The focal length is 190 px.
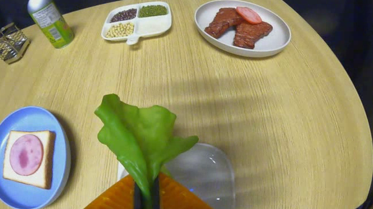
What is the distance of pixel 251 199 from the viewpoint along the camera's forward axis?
191mm

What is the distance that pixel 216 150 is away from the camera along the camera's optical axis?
0.224 metres

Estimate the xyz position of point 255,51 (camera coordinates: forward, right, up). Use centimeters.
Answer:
(27.7, 11.3, 9.4)

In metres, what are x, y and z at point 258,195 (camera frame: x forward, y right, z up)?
(0.193, 0.094, -0.127)

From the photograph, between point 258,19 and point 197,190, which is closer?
point 197,190

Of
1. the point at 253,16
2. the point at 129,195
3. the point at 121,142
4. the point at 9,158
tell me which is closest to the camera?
the point at 129,195

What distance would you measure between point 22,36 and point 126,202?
61.0 cm

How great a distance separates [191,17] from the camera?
15.30 inches

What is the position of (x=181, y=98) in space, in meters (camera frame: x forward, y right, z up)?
(0.276, -0.007, 0.010)

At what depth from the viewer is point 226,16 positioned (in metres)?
0.332

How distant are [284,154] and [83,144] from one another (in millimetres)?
283

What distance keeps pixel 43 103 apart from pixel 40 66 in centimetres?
14.4

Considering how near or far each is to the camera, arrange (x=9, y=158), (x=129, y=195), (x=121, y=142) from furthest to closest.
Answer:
(x=9, y=158)
(x=121, y=142)
(x=129, y=195)

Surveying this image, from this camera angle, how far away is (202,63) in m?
0.311

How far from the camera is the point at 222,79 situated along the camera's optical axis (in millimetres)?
290

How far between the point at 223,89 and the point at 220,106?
3.4 centimetres

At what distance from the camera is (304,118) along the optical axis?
24.6 centimetres

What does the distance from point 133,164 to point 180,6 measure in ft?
1.476

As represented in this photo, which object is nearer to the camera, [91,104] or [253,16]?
[91,104]

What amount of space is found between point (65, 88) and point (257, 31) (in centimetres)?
38.5

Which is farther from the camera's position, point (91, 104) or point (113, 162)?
point (91, 104)

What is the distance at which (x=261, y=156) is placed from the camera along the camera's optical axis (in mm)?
222

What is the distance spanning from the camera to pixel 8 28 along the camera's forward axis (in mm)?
311
